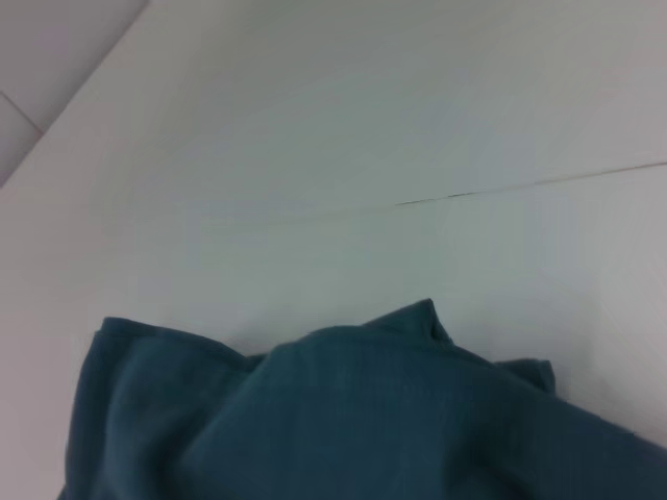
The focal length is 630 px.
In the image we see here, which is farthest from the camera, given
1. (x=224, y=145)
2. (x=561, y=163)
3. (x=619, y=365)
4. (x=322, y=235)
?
(x=224, y=145)

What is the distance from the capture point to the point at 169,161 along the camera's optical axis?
0.56 meters

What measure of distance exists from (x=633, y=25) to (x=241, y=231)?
27.3cm

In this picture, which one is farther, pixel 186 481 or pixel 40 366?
pixel 40 366

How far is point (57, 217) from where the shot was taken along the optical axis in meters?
0.60

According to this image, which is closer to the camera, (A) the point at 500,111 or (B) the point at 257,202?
(A) the point at 500,111

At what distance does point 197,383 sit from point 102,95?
0.58 metres

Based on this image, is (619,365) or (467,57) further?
(467,57)

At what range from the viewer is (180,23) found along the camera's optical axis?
0.82 metres

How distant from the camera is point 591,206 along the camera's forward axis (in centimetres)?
30.0

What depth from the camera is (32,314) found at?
50.2 cm

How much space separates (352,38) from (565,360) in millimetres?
376

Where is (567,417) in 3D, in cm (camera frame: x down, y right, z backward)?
(5.9, 8.2, -22.9)

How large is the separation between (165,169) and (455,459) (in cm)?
40.8

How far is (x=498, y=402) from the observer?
0.24m

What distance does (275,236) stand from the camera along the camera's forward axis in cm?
41.0

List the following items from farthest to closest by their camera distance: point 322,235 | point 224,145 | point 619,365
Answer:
point 224,145
point 322,235
point 619,365

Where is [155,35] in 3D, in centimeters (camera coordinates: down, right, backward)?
(-28.5, -24.1, -83.7)

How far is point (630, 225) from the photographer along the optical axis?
283mm

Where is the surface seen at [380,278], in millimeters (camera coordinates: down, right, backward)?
(14, 22, -337)

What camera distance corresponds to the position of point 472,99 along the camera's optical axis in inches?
15.78

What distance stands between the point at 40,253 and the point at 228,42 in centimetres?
29.7

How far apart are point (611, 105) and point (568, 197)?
6.6 cm
